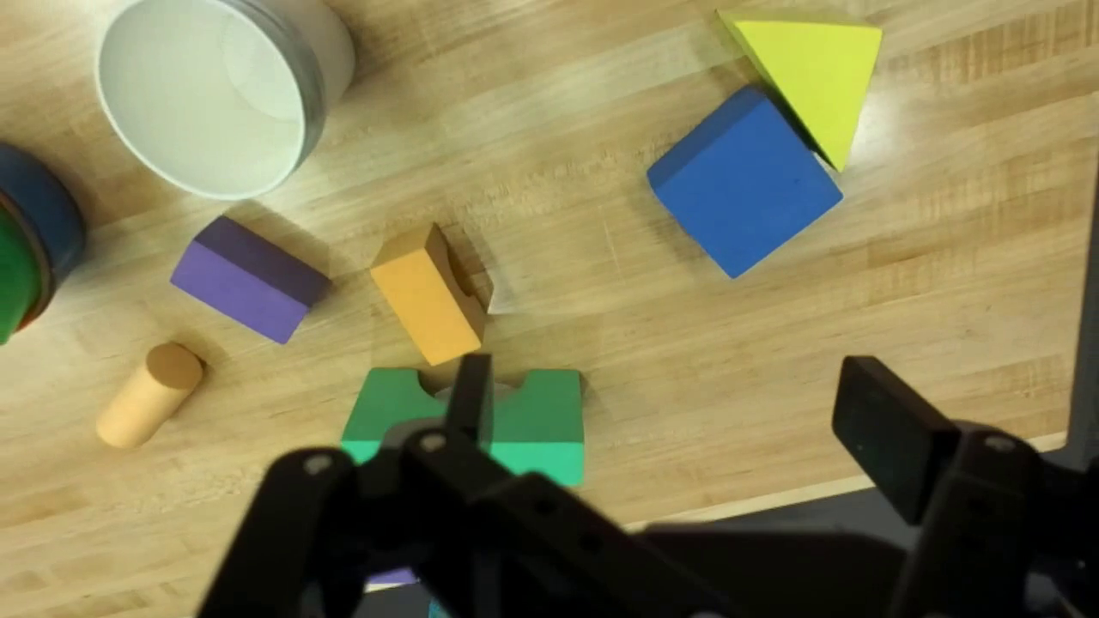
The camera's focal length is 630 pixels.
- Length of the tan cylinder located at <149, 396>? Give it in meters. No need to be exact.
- 0.09 m or so.
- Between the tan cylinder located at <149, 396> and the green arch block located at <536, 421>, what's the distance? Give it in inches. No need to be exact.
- 10 in or so.
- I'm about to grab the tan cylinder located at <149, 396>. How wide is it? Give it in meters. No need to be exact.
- 0.04 m
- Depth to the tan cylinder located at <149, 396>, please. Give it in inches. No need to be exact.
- Approximately 17 in.
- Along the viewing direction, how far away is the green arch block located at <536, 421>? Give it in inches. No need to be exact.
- I'd estimate 16 in.
